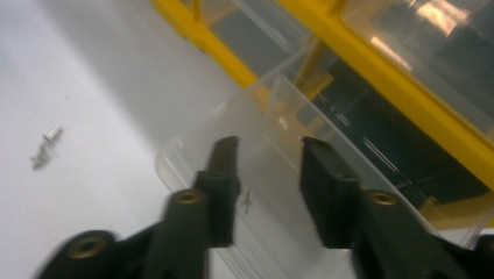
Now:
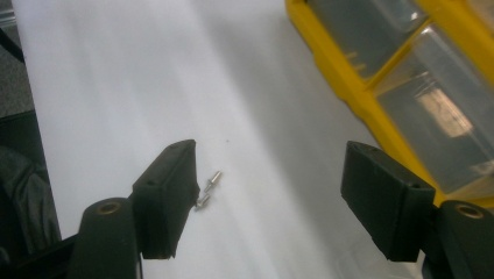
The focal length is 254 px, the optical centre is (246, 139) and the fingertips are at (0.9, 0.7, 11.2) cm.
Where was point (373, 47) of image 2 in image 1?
out of view
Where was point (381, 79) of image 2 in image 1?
[198, 1]
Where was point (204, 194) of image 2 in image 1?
[39, 149]
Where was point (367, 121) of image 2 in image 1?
[205, 50]
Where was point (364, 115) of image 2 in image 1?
[201, 45]
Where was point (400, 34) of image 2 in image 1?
out of view
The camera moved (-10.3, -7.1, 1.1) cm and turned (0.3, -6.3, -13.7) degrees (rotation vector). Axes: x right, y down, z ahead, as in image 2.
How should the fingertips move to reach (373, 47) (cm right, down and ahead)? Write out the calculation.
In image 1: out of view, so can't triangulate
Depth ≈ 21.5 cm
Right of the camera = (x - centre x) · depth / focal length = (373 - 246) · 21.5 / 254 = 10.8 cm
Down from the camera = (y - centre y) · depth / focal length = (47 - 139) · 21.5 / 254 = -7.8 cm
From the fingertips = (right, down, depth) - fingertips = (10.8, -7.8, 21.5) - (0.9, 0.7, 11.2) = (9.9, -8.5, 10.3) cm
Between the fingers? no
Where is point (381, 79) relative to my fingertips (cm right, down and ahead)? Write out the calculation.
In image 1: (198, 1)
Lens distortion: small
With the camera's turn undone = (198, 1) rotated by (-0.3, 6.3, 13.7) degrees = (260, 0)
Parallax in x = 260 - 381 = -121 px
Pixels from centre = 260 - 246 = 14 px
Depth = (focal length · move right - pixels from centre · move ahead) / parallax = (254 · (-10.3) - 14 · 1.1) / (-121) = (-2616.2 - 15.4) / (-121) = -2631.6 / (-121) = 21.7 cm
Right of the camera = (x - centre x) · depth / focal length = (381 - 246) · 21.7 / 254 = 11.5 cm
Down from the camera = (y - centre y) · depth / focal length = (79 - 139) · 21.7 / 254 = -5.1 cm
From the fingertips = (right, down, depth) - fingertips = (11.5, -5.1, 21.7) - (0.9, 0.7, 11.2) = (10.6, -5.8, 10.5) cm
Between the fingers? no
